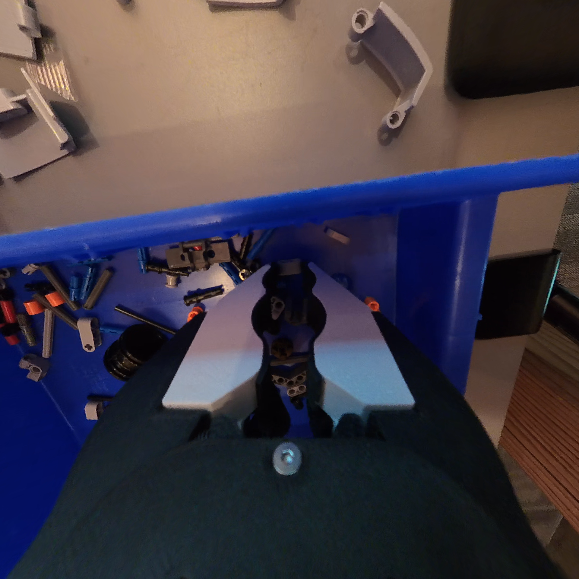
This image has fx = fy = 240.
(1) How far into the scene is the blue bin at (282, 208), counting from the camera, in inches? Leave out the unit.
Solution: 1.9
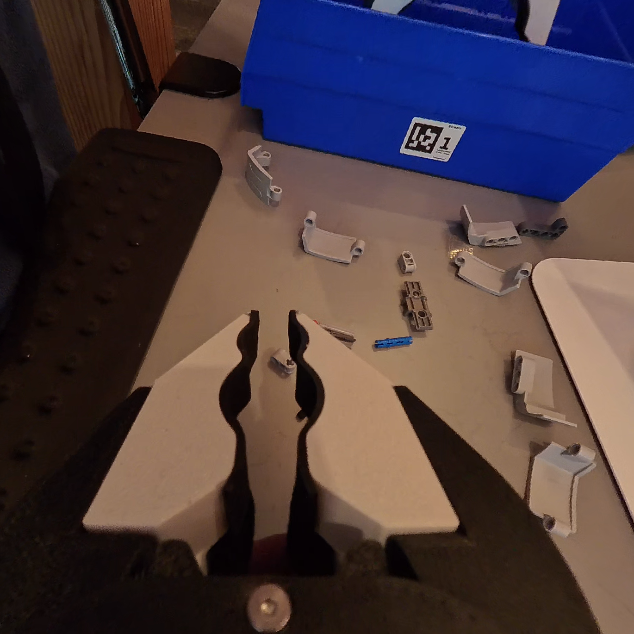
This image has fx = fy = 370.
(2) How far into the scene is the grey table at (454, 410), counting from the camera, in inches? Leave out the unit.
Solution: 8.9
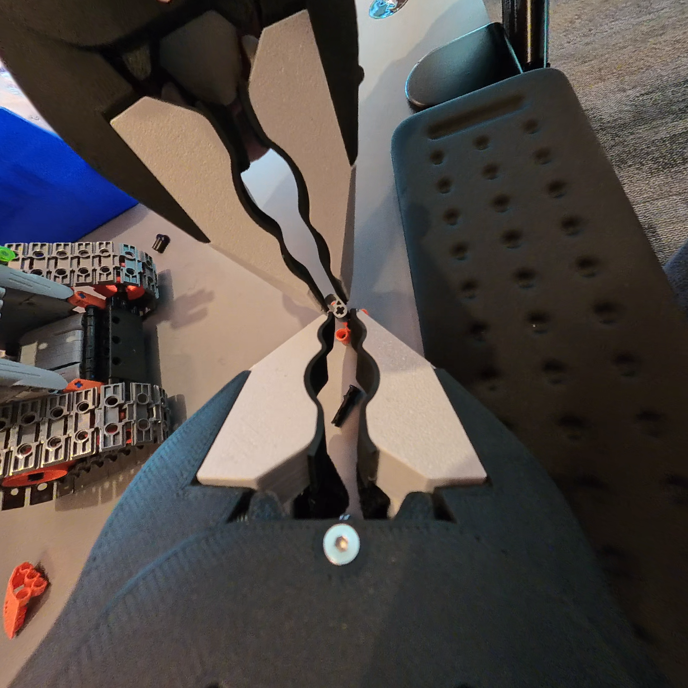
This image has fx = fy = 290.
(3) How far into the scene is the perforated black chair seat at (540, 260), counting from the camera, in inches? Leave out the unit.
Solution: 5.2
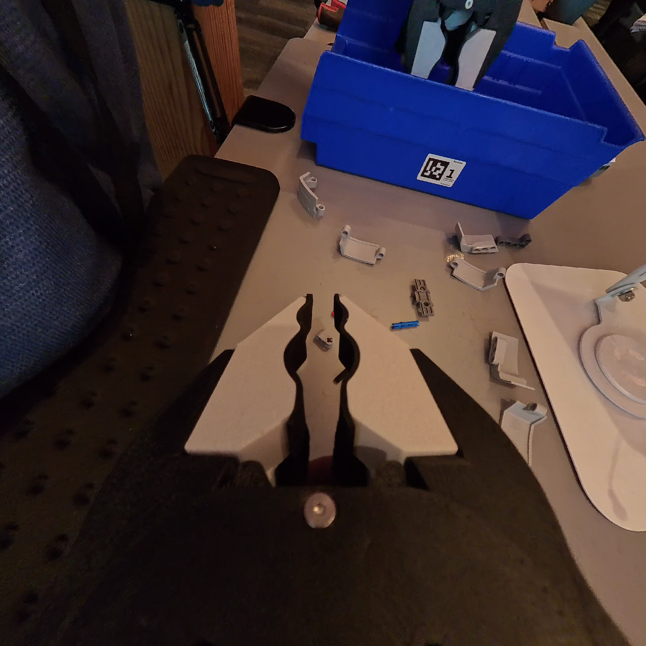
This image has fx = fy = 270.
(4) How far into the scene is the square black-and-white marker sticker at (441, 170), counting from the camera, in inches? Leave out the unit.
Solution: 11.3
